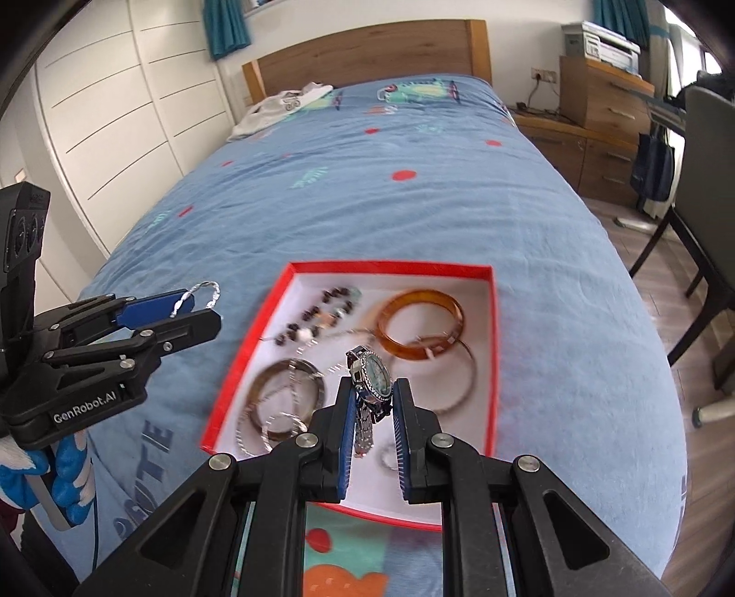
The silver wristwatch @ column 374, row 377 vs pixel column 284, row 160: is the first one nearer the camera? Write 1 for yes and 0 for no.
1
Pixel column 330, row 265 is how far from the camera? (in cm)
About 27.6 centimeters.
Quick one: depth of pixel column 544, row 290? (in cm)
About 24.1 centimeters.
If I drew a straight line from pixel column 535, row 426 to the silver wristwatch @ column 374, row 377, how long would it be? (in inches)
About 5.3 inches.
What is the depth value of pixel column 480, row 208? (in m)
About 0.346 meters.
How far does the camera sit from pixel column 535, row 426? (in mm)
About 167 millimeters.
